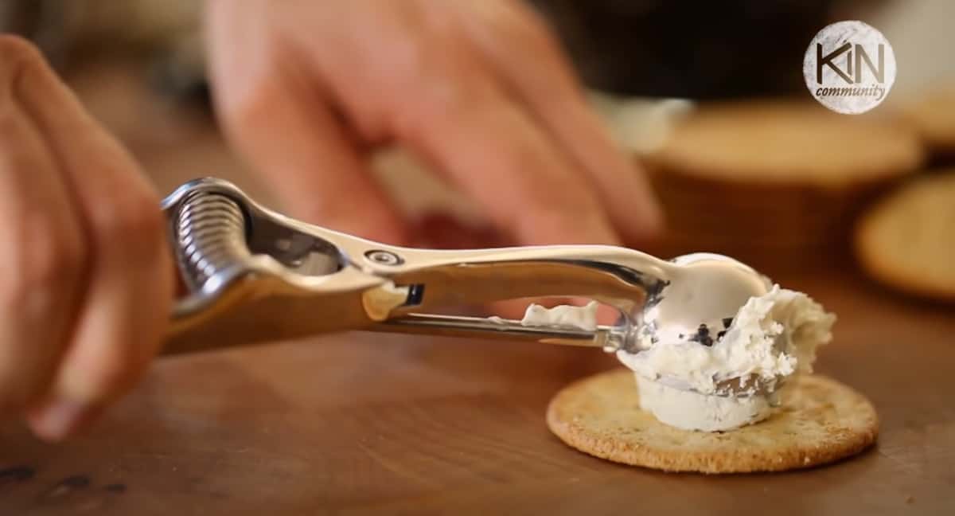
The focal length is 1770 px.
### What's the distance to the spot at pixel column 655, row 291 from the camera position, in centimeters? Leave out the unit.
36.5

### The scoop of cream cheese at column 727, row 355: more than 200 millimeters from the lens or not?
yep

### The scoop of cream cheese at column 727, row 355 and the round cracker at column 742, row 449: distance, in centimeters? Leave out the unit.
1.9

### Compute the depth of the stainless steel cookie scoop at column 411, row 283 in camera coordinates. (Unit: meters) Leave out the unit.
0.338

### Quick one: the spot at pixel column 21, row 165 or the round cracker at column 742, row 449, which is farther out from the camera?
round cracker at column 742, row 449

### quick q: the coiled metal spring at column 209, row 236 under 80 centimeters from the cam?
yep

